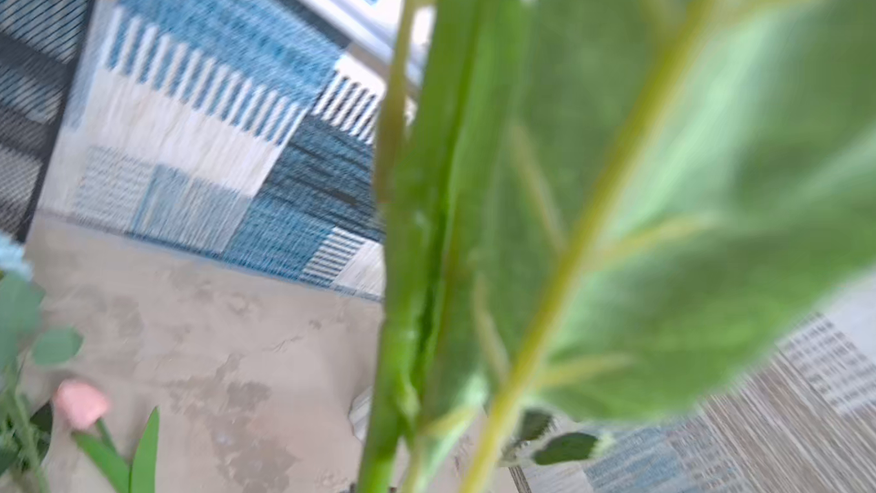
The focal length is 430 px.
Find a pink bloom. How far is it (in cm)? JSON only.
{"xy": [80, 400], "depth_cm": 38.9}
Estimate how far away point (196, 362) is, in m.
0.519
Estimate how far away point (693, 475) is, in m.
0.632
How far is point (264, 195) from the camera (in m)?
0.602
